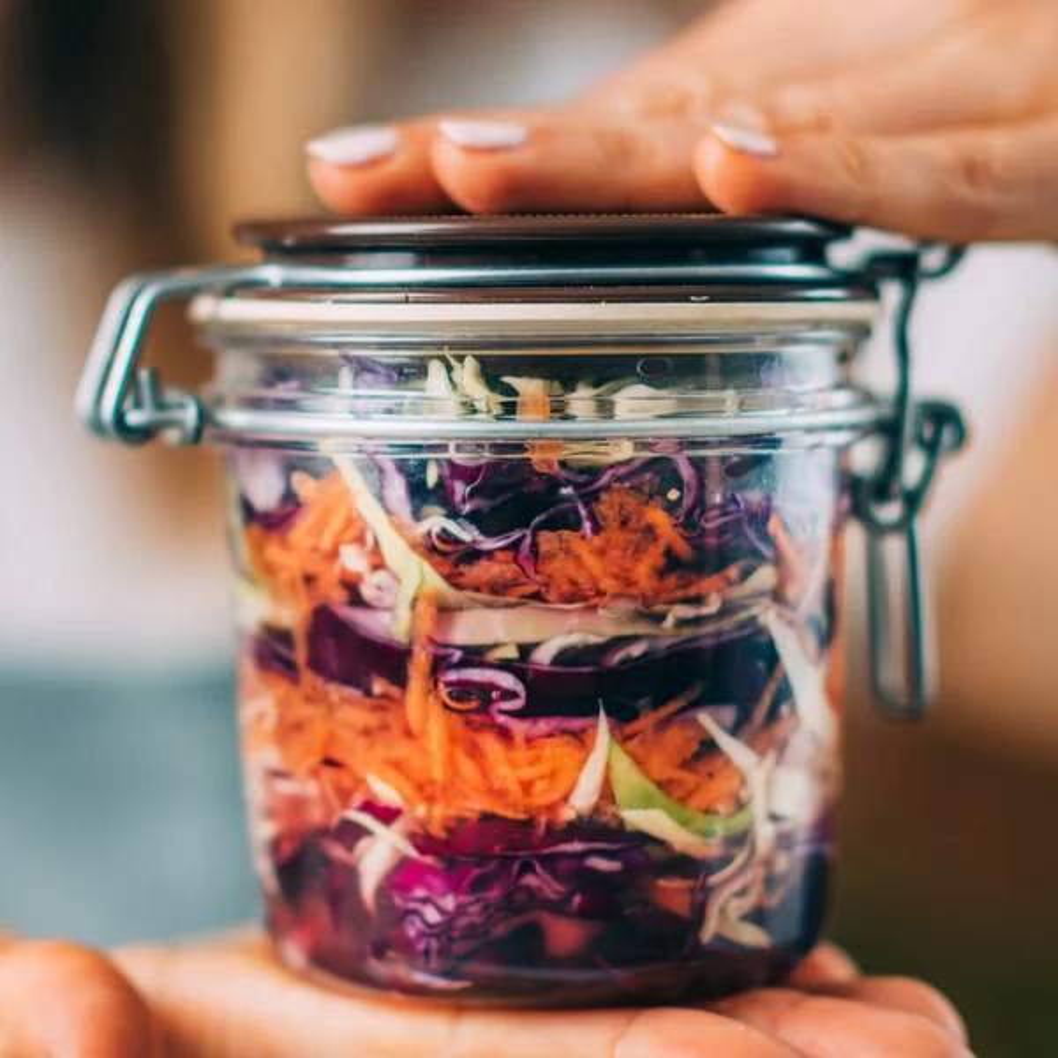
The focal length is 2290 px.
The glass jar at (545, 584) — depth?

29.0 cm

The wire bail closure at (873, 492) — depth?

33.9 cm

The metal clamp at (905, 501) — depth?

33.9 cm

The spot at (253, 320) — depth?

30.7 cm

